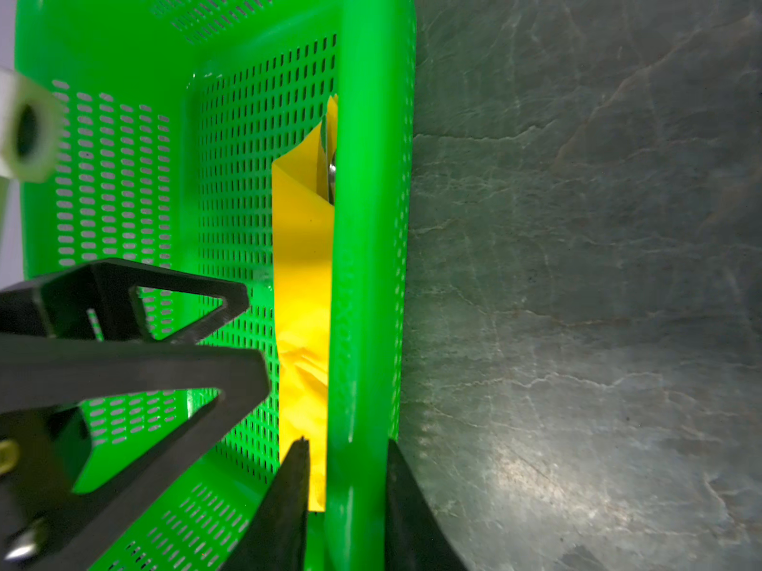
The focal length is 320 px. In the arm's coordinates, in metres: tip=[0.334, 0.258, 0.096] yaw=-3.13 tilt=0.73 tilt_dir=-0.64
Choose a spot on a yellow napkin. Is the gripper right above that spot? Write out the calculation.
Yellow napkin: at (304, 212)
Spot straight below the gripper: (434, 373)
Gap right in the picture ≈ -0.059 m
Gap up in the picture ≈ 0.078 m
Picture right, in the arm's axes = (cos(yaw), sin(yaw)) = (cos(-3.13), sin(-3.13)) = (-1.000, -0.012)
Picture up, in the arm's axes = (-sin(yaw), cos(yaw)) = (0.012, -1.000)
Move = gap right × picture right + gap up × picture up = -0.059 × (-1.000, -0.012) + 0.078 × (0.012, -1.000) = (0.060, -0.077) m
New position = tip + move = (0.334, 0.258) + (0.060, -0.077) = (0.394, 0.181) m
Distance to move = √(0.060² + (-0.077)²) = 0.098 m
Lined up (within 0.02 m)? 0.098 ≥ 0.02, so no
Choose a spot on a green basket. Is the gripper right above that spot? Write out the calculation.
Green basket: at (192, 86)
Spot straight below the gripper: (434, 373)
Gap right in the picture ≈ -0.188 m
Gap up in the picture ≈ 0.180 m
Picture right, in the arm's axes = (cos(yaw), sin(yaw)) = (cos(-3.13), sin(-3.13)) = (-1.000, -0.012)
Picture up, in the arm's axes = (-sin(yaw), cos(yaw)) = (0.012, -1.000)
Move = gap right × picture right + gap up × picture up = -0.188 × (-1.000, -0.012) + 0.180 × (0.012, -1.000) = (0.190, -0.178) m
New position = tip + move = (0.334, 0.258) + (0.190, -0.178) = (0.524, 0.080) m
Distance to move = √(0.190² + (-0.178)²) = 0.260 m
Lined up (within 0.02 m)? 0.260 ≥ 0.02, so no
